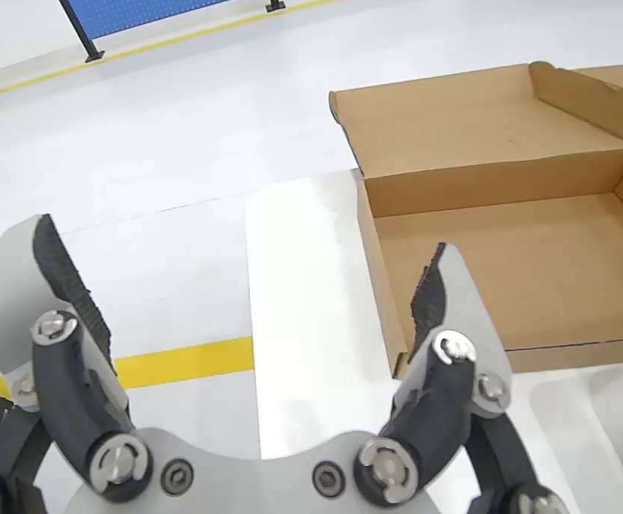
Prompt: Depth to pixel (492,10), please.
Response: The camera is 82.6 inches from pixel (492,10).

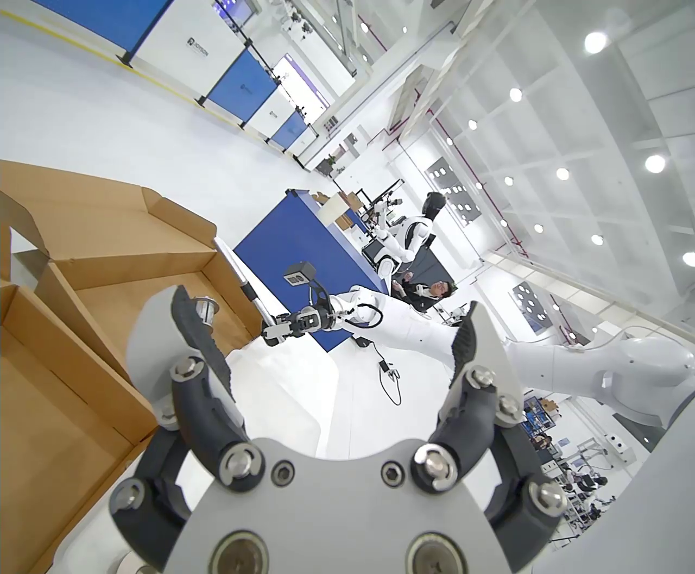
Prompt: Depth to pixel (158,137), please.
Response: The camera is 82.8 inches from pixel (158,137).

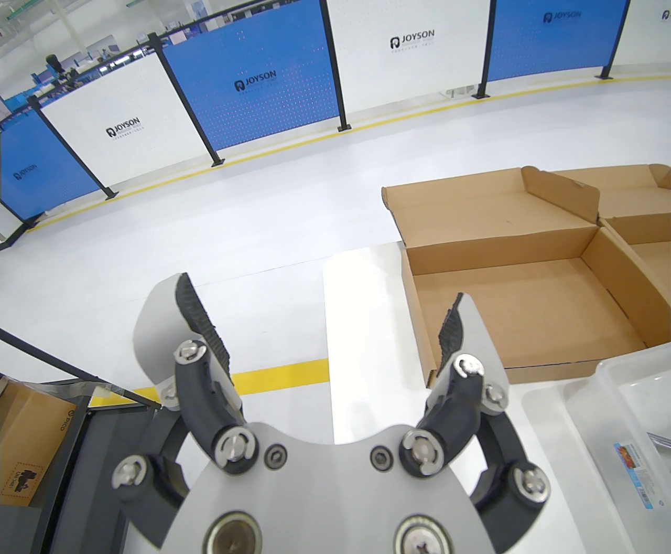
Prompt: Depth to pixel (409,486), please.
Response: The camera is 2.1 inches from pixel (409,486).

